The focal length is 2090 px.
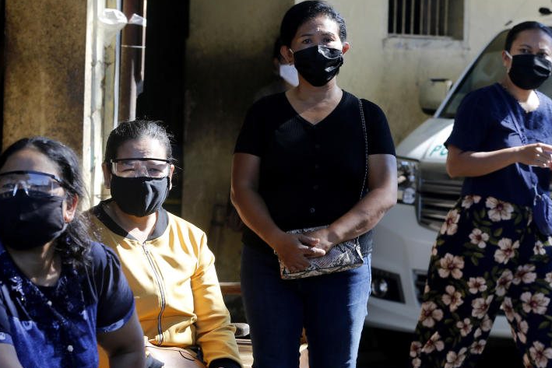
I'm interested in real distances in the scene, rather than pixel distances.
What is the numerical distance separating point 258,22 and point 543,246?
32.1 feet

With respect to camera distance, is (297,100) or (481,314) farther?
(481,314)

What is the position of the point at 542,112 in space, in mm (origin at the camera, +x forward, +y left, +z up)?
(9690, -1236, 333)

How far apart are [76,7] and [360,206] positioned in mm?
3704

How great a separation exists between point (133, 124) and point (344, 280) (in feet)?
3.58

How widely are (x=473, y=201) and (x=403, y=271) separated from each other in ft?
12.7

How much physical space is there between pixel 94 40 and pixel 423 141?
10.5 ft

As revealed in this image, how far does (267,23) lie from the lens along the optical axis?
741 inches

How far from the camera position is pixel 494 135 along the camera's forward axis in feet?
31.0

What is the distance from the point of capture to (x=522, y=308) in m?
9.53

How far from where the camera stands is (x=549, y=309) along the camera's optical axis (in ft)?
30.8

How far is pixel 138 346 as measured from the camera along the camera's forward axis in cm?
585

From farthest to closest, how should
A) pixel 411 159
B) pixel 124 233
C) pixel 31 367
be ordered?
pixel 411 159 > pixel 124 233 > pixel 31 367

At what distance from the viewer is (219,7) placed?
19.2 metres

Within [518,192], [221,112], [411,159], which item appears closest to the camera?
[518,192]

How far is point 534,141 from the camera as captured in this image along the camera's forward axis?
9.52 meters

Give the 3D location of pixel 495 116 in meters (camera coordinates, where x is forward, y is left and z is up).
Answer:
(9.41, -0.99, 0.31)

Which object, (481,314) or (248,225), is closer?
(248,225)

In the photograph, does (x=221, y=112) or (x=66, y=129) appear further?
(x=221, y=112)

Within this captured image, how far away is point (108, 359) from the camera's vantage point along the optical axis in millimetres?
5992

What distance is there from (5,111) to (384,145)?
3.66 m

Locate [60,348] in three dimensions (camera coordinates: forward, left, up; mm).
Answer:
(5380, 556, -424)

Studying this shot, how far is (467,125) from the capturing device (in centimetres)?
951
